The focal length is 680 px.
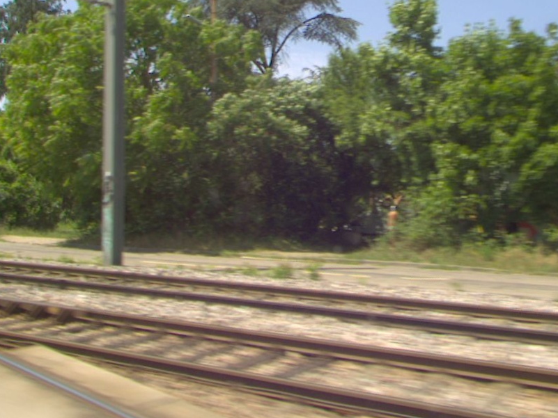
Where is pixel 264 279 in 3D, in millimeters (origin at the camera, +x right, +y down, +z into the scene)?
(-272, 1311, 13251)

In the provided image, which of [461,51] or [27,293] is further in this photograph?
[461,51]

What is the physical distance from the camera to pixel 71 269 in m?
15.4

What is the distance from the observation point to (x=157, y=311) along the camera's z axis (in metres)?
9.84

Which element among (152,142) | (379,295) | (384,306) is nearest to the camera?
(384,306)

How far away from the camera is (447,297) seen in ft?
36.4

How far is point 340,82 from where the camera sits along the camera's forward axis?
26.4m

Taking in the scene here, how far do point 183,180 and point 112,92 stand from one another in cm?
691

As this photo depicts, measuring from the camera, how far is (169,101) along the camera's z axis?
22.2 meters

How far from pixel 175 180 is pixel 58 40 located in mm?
7534

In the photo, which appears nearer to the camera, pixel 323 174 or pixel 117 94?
pixel 117 94

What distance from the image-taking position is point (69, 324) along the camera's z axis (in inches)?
371

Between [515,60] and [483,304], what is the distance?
402 inches

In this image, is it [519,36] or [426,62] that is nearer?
[519,36]

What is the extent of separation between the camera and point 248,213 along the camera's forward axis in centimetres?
2443

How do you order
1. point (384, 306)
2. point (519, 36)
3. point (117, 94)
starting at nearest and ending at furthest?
point (384, 306) → point (117, 94) → point (519, 36)

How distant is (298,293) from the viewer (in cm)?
1167

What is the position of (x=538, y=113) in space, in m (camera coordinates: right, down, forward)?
(6.60, -2.34, 16.98)

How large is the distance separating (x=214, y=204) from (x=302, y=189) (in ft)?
12.8

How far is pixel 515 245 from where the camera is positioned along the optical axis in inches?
775

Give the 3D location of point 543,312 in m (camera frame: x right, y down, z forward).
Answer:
(3.75, 1.42, 9.56)

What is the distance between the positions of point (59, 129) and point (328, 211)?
10.1 meters

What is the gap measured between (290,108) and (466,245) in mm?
8376
